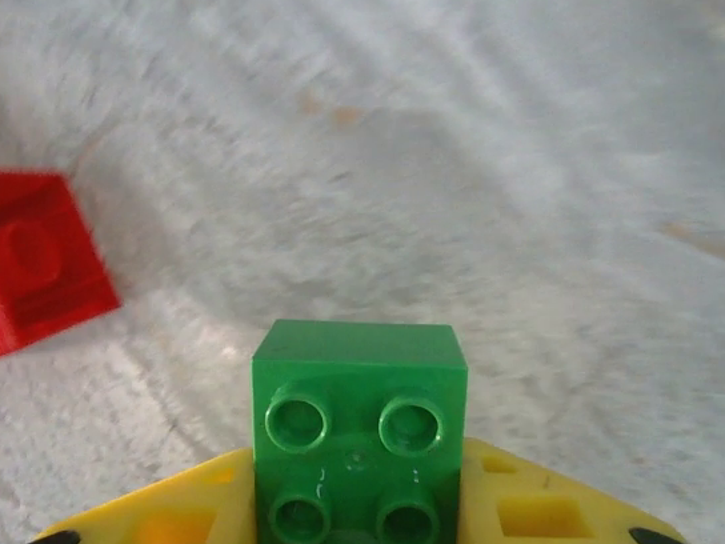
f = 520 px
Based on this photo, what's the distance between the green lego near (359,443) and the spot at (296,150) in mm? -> 58 millimeters
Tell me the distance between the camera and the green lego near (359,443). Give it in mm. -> 77 millimeters
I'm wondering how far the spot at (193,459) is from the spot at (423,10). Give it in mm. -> 106 millimeters
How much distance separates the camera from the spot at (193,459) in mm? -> 116 millimeters
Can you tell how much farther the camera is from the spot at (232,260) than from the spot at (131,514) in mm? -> 41 millimeters
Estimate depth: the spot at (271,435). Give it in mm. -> 75 millimeters
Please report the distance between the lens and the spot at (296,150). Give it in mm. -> 104 millimeters
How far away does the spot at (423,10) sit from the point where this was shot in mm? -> 98 millimeters
